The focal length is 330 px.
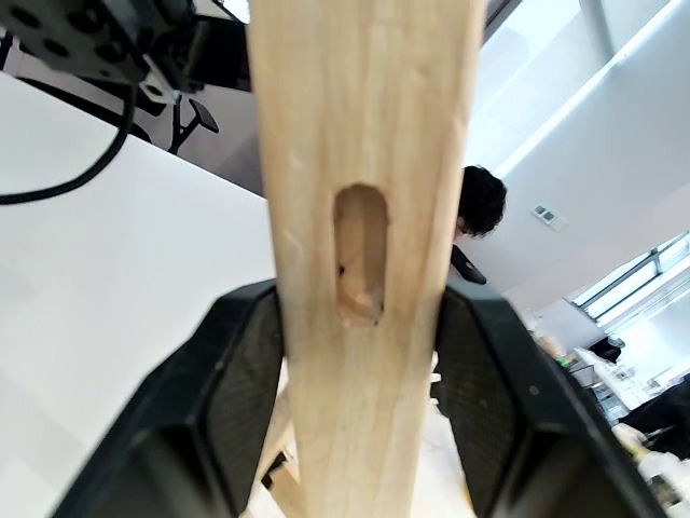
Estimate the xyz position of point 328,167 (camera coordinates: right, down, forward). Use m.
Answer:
(-0.005, -0.022, 0.069)

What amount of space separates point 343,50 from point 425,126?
0.021 m

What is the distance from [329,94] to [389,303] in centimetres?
4.7

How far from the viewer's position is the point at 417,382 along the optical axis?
90mm

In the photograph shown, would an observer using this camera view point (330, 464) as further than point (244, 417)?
Yes

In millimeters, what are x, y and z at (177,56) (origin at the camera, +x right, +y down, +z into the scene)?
(-91, -114, 171)

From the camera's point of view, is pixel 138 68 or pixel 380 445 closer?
pixel 380 445

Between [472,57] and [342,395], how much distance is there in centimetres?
8.6

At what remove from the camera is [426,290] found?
78mm

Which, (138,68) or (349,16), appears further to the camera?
(138,68)

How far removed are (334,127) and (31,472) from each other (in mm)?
333

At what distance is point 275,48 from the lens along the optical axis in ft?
0.209

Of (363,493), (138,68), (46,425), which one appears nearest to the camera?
(363,493)

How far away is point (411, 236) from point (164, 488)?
64 millimetres

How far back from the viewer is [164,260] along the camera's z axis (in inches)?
18.44

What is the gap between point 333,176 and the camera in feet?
0.227

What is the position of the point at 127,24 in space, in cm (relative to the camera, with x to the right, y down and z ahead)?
(-10.5, -11.7, 15.2)

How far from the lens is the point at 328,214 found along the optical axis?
0.236 ft

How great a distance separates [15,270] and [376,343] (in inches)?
16.40

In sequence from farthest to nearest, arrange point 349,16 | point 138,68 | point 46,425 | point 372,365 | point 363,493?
point 46,425
point 138,68
point 363,493
point 372,365
point 349,16

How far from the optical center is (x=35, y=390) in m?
0.268

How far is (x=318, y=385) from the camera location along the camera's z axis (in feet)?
0.302

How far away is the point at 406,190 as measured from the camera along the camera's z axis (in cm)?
6.9
